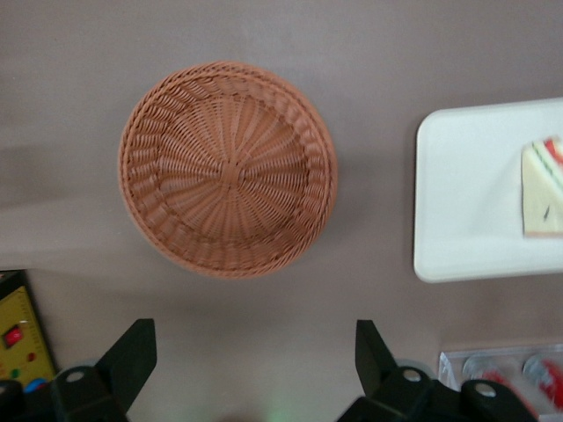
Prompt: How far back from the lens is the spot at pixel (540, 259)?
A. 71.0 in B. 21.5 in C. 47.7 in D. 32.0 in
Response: B.

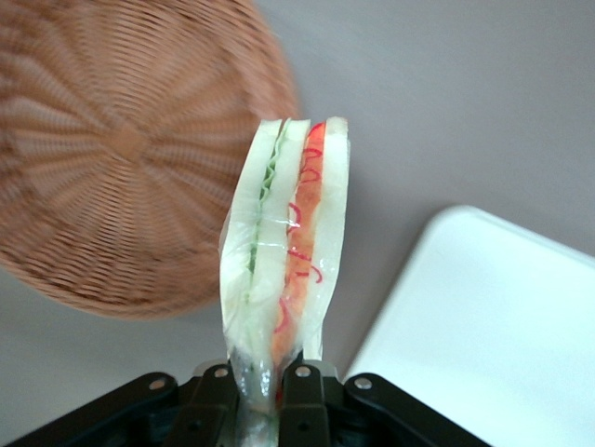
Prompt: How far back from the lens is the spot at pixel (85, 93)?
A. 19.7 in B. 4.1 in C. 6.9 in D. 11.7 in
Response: D.

